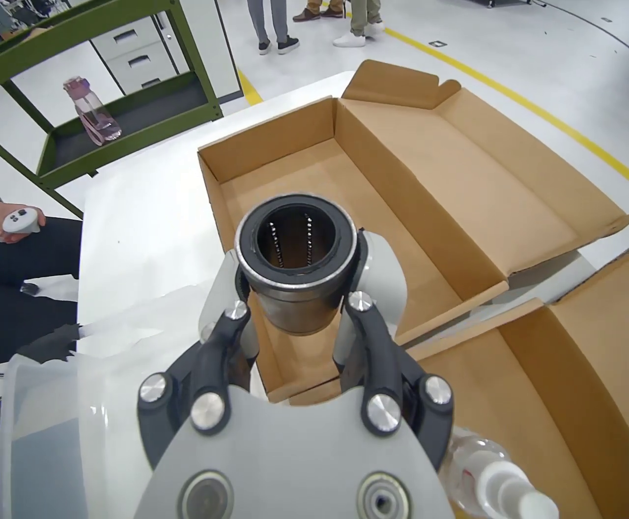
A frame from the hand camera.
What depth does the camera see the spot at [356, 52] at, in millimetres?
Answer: 1727 mm
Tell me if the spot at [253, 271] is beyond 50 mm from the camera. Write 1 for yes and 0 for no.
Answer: 1
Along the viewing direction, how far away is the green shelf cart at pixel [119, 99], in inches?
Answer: 34.2 in
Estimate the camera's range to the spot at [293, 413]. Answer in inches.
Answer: 2.3 in
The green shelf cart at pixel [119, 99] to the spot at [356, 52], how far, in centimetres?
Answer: 168.1 cm
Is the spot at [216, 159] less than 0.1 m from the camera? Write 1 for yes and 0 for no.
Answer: 0
